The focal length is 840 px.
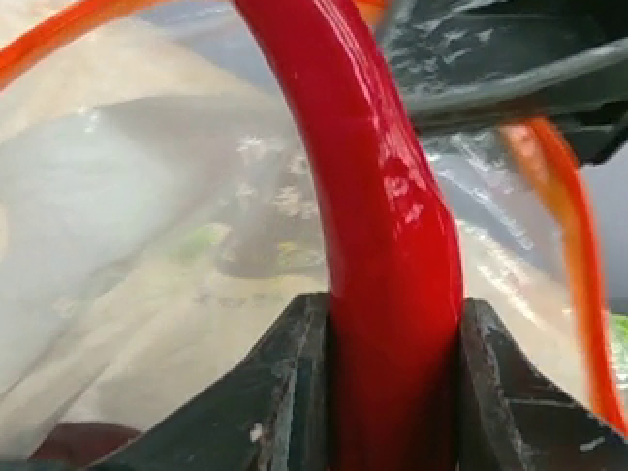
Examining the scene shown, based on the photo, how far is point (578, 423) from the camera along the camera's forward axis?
87mm

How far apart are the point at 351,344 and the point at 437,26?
71 millimetres

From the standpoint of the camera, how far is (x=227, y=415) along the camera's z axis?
0.092 m

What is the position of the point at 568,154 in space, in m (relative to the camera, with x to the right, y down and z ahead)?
(0.057, -0.018, 0.184)

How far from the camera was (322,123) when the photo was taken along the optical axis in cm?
11.9

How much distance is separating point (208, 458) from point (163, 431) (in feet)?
0.035

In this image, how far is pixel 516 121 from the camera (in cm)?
16.7

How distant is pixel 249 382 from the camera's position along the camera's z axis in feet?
0.337

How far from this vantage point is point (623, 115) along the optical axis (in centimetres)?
19.0

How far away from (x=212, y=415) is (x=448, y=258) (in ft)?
0.154

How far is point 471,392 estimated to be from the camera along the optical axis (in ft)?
0.338

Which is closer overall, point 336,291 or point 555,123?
point 336,291

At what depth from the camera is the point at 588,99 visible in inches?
6.71

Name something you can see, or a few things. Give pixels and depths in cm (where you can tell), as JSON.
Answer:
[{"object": "clear zip-top bag", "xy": [78, 231]}, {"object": "red chili", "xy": [340, 134], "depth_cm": 11.9}]

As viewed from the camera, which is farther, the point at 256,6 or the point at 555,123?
the point at 555,123

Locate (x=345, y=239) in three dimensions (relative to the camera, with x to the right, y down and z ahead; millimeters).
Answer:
(5, 1, 122)

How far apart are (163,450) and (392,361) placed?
4.8 cm
